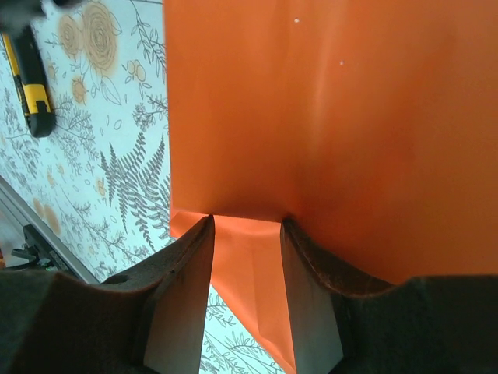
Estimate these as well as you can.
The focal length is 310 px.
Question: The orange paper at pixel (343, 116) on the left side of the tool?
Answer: no

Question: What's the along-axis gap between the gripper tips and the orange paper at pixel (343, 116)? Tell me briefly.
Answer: Roughly 1.1 centimeters ahead of the tips.

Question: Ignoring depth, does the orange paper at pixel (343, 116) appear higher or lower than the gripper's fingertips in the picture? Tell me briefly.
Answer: The orange paper at pixel (343, 116) is higher in the picture.

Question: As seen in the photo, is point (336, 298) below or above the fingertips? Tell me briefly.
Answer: Point (336, 298) appears below the fingertips in the photo.

